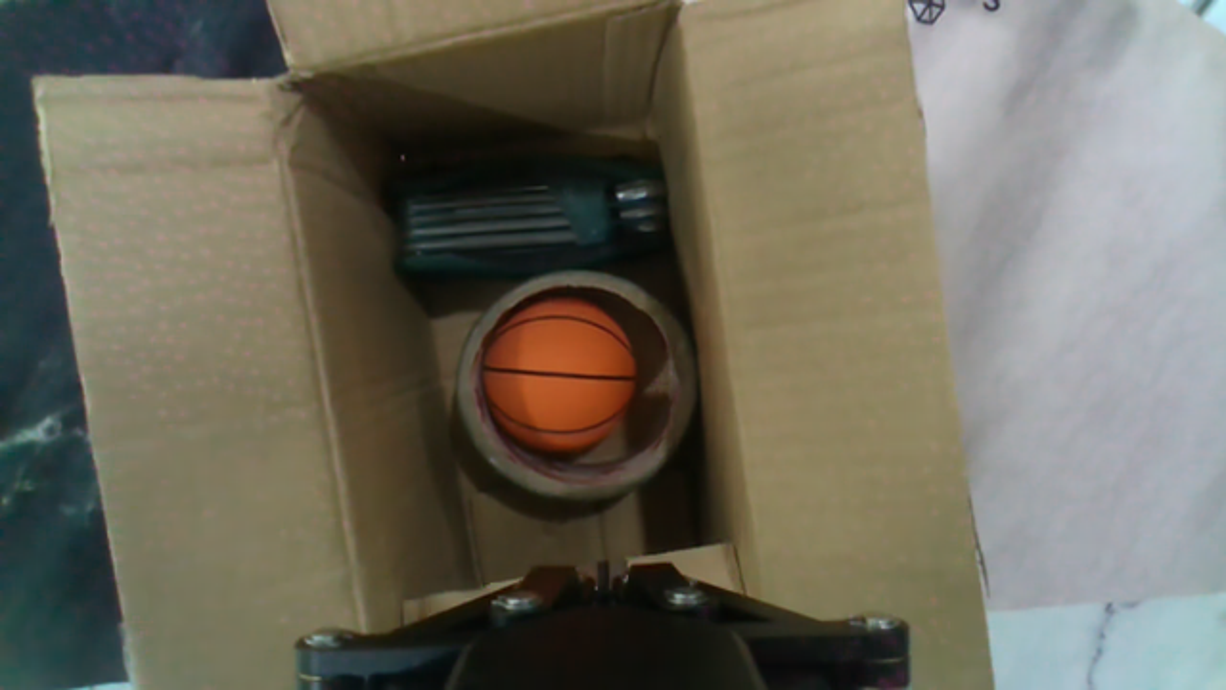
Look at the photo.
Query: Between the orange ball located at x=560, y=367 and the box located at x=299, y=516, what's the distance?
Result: 11.4 cm
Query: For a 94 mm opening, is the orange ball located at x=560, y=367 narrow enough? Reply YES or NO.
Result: YES
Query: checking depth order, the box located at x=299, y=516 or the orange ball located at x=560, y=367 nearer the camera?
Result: The box
